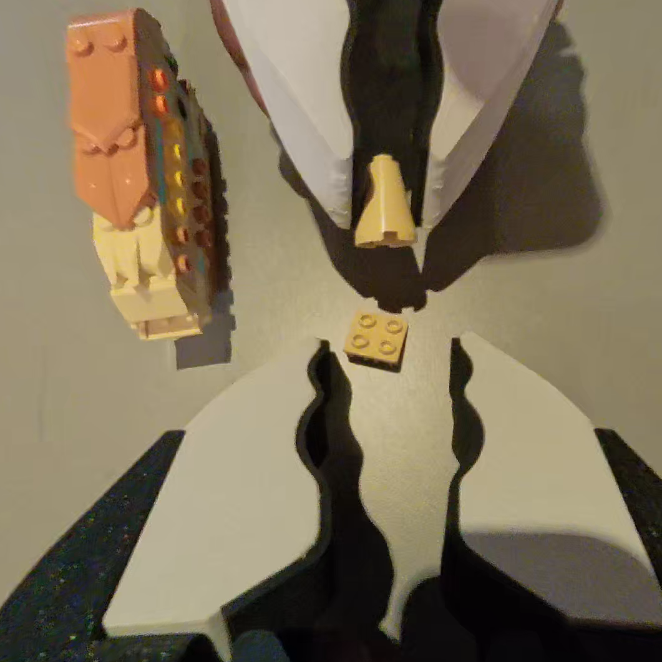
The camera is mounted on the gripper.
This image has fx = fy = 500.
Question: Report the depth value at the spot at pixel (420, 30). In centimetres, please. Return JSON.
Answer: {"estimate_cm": 11.4}

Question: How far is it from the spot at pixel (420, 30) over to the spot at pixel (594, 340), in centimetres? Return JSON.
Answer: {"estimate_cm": 9.2}

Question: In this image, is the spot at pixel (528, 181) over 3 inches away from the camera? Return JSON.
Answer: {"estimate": true}

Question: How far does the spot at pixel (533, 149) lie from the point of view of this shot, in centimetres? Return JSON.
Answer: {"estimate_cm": 16.2}

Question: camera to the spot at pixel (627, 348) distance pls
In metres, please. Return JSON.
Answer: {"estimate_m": 0.137}

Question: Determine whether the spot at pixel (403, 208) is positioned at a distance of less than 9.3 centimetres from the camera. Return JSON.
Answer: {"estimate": false}

